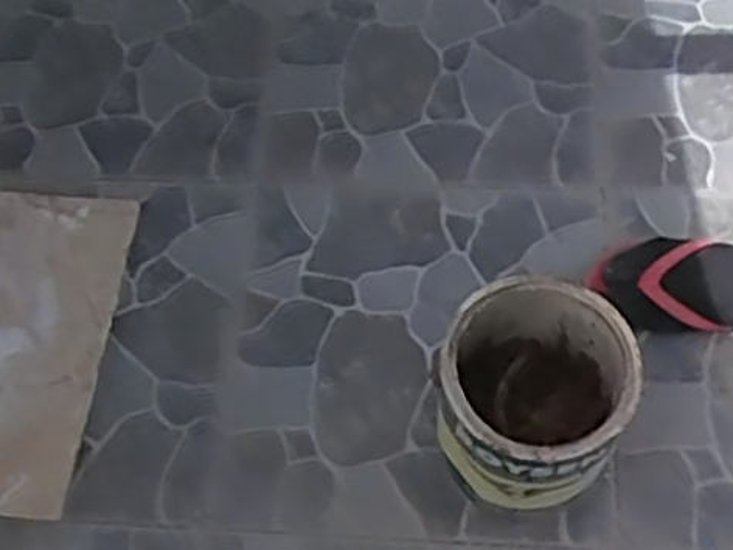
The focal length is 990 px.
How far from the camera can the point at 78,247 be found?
40.86 inches

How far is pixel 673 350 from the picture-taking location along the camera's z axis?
3.225 feet

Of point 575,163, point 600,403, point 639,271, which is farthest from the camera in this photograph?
point 575,163

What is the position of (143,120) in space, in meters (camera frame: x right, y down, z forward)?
(-0.252, -0.175, 1.113)

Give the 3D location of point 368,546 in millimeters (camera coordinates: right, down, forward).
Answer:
(2, 252, 915)

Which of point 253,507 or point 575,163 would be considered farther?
point 575,163

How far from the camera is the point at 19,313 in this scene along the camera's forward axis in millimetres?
1021

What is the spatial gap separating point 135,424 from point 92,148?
0.324 metres

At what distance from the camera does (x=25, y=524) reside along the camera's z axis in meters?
0.931

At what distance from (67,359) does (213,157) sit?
10.79 inches

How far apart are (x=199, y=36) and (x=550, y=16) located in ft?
1.372

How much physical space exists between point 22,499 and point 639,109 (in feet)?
2.530

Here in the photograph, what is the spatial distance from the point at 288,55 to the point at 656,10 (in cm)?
44.3

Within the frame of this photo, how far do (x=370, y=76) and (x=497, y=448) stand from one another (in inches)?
20.87

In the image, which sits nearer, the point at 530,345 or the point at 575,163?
the point at 530,345

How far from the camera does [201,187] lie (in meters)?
1.086

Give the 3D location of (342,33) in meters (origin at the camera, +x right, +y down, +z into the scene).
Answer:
(-0.028, -0.282, 1.151)

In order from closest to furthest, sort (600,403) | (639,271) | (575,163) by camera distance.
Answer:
1. (600,403)
2. (639,271)
3. (575,163)

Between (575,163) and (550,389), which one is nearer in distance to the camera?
(550,389)

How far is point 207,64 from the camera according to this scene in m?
1.128

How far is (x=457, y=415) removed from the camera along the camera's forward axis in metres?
0.772

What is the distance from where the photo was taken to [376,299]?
3.363 feet

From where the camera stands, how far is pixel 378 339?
100.3cm
